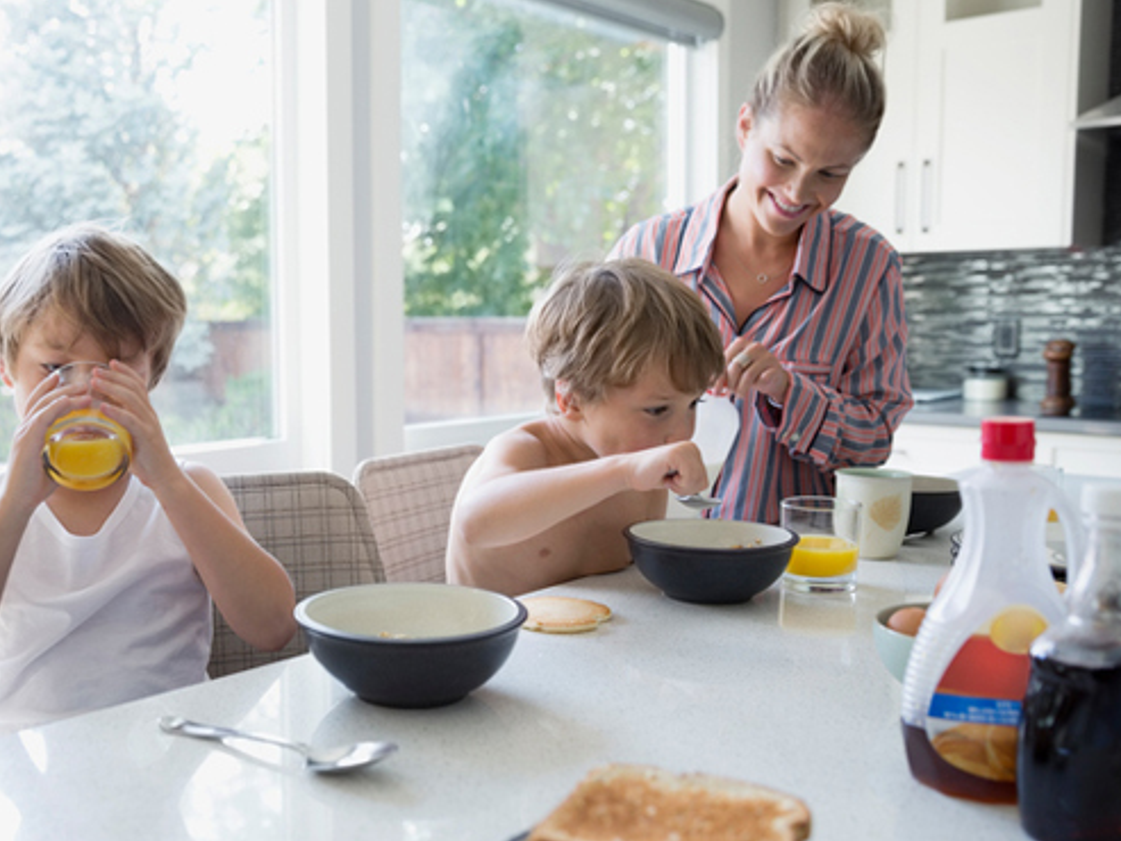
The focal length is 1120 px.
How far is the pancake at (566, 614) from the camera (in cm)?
110.4
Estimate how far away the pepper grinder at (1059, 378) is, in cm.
352.7
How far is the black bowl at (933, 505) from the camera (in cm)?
156.1
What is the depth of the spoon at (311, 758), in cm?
74.8
